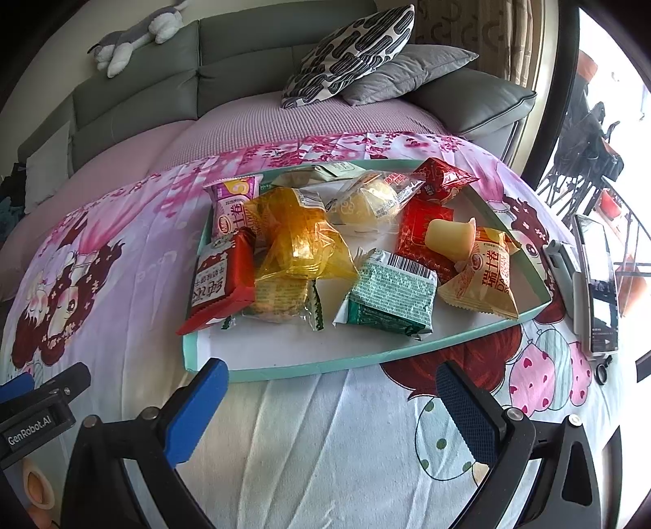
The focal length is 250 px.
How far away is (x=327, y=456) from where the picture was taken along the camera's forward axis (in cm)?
12.9

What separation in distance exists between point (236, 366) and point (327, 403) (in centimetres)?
6.9

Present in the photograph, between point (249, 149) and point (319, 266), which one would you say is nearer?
point (319, 266)

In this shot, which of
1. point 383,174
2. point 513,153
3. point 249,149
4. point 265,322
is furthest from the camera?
point 513,153

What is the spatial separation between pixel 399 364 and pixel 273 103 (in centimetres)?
66.8

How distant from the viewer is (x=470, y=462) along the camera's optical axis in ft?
0.39

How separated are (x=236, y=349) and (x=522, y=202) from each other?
0.42 meters

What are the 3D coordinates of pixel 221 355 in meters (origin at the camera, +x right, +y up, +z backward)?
(-0.080, -0.050, -0.168)

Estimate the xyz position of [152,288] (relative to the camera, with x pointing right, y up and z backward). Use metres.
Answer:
(-0.178, -0.001, -0.206)

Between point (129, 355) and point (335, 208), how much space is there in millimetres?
230

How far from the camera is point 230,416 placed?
143 mm

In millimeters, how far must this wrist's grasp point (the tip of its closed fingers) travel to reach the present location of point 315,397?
44

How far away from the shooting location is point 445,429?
134 millimetres

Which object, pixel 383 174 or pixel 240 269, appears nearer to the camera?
pixel 240 269

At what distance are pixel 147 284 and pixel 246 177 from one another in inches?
6.02

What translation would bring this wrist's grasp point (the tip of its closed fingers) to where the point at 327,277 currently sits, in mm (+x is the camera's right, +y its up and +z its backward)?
(-3, 43, -42)

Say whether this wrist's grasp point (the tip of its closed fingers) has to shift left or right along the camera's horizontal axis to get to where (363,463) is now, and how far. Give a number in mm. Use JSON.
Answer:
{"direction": "right", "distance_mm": 20}

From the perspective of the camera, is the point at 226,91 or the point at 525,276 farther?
the point at 226,91

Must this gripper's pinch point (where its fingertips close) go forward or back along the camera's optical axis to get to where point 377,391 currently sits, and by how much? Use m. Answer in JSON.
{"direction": "forward", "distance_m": 0.024}

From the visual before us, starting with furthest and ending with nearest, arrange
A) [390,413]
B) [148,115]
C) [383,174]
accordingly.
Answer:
[148,115] → [383,174] → [390,413]

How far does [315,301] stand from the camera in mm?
172

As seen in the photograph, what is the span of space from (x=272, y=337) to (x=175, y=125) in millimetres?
985

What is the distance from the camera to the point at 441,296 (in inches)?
7.06

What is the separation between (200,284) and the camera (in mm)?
154

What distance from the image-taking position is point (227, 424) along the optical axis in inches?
5.49

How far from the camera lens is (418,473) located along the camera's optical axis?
11.8 centimetres

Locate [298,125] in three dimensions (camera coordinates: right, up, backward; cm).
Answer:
(-6.6, 33.0, -43.1)
